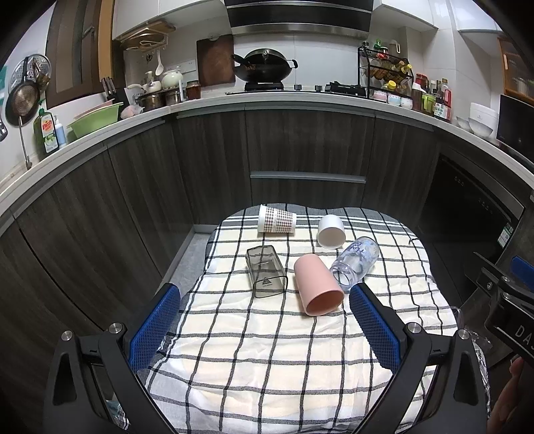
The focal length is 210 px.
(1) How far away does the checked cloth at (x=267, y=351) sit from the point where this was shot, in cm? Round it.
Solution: 30
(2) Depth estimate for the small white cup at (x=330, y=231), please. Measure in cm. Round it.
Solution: 45
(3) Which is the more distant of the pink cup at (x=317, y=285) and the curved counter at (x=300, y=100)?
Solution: curved counter
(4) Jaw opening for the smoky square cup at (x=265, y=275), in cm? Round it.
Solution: 6
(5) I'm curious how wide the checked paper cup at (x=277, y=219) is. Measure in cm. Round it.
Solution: 6
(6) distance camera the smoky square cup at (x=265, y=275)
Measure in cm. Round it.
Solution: 35
